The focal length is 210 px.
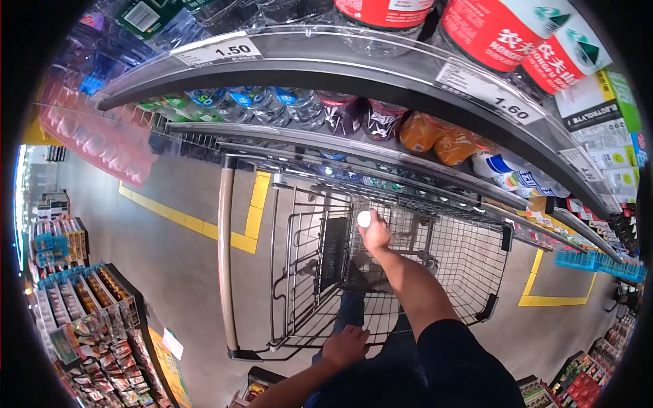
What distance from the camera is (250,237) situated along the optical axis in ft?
4.19

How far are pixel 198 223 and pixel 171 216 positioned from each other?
30.6cm

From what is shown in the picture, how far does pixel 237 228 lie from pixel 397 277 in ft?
3.80

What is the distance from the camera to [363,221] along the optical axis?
24.48 inches

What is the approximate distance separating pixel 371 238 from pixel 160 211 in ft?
5.92

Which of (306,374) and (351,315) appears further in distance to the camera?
(351,315)

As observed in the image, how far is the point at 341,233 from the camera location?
665mm

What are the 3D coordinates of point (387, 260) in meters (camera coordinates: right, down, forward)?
(0.130, 0.113, 0.491)

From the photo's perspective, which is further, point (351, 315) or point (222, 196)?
point (351, 315)

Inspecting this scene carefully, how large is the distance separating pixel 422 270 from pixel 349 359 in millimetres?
280

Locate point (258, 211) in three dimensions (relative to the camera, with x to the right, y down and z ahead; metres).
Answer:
(-0.481, -0.013, 1.277)

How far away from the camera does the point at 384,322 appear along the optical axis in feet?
3.82

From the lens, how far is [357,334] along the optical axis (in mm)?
464

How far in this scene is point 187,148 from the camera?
54.9 centimetres

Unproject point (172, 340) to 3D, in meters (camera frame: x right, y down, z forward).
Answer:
(-1.871, 1.467, 1.551)

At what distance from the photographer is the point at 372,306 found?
1.23 m

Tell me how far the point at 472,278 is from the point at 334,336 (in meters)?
0.55

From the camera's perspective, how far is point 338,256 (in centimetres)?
67.7

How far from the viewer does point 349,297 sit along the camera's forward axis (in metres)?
0.79

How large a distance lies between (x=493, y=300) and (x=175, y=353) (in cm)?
300.7
